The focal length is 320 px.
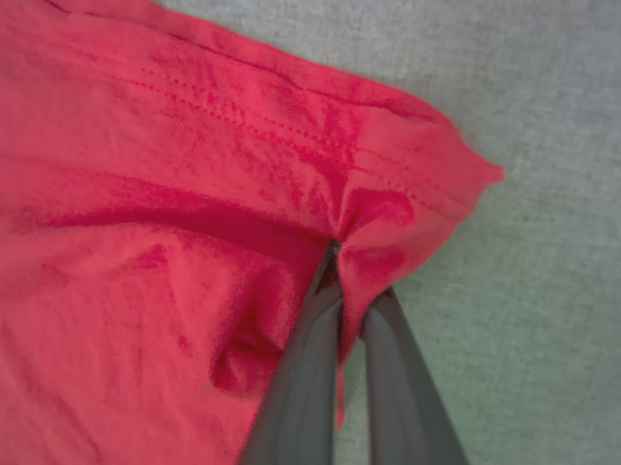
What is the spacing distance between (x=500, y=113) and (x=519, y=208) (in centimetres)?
2.7

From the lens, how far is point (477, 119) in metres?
0.083

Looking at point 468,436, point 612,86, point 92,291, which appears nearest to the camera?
point 612,86

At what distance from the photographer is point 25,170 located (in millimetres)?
123

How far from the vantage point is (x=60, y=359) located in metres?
0.134

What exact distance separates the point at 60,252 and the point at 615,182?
0.602 ft

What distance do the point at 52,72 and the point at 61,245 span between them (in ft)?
0.198

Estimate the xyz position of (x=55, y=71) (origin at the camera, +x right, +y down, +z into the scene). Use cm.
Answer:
(-8.8, -5.6, 11.5)

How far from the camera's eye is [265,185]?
4.11 inches

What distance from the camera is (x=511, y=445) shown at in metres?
0.101

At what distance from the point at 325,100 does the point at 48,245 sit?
112mm

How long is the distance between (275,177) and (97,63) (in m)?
0.072

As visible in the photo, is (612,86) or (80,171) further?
(80,171)

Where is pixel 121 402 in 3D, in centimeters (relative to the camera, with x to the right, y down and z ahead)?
(-7.5, 6.7, 13.3)

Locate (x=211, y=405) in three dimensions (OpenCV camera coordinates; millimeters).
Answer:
(-37, 65, 124)

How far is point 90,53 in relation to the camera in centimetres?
11.0

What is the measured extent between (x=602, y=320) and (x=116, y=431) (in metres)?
0.184

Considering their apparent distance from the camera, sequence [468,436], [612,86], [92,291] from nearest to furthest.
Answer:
[612,86], [468,436], [92,291]

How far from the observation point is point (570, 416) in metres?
0.095

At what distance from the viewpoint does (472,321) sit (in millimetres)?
94

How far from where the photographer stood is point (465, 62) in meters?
0.081

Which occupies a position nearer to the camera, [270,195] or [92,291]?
[270,195]
